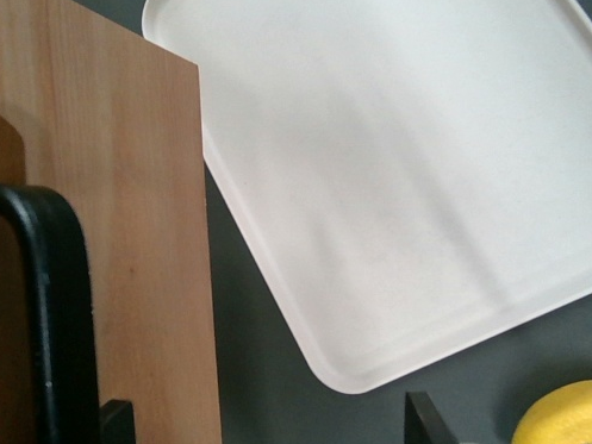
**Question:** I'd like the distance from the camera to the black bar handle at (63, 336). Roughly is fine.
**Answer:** 0.10 m

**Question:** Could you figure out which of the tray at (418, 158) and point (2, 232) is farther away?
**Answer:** the tray at (418, 158)

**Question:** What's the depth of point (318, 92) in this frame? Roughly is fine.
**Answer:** 0.35 m

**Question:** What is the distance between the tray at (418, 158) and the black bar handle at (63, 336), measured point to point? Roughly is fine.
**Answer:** 0.27 m

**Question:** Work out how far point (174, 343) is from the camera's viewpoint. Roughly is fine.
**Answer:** 0.19 m

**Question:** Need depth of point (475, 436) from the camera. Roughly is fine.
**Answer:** 0.31 m

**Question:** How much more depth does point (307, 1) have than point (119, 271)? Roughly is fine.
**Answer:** 0.19 m

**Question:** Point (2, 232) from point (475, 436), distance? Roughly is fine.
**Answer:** 0.31 m

